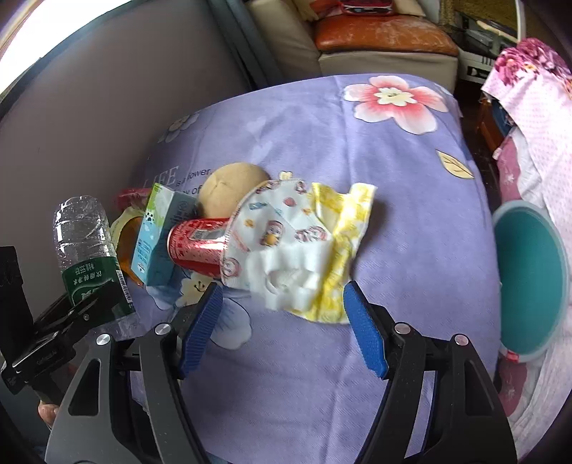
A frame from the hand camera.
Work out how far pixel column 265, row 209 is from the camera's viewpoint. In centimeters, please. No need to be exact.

Around 19 cm.

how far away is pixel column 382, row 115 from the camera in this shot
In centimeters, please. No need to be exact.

Around 24 cm.

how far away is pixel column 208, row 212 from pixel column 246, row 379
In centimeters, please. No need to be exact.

Around 19 cm.

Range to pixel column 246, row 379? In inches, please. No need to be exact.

Around 7 in.

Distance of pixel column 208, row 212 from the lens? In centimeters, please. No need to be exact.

Around 25 cm.

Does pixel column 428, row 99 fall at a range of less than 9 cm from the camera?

No.

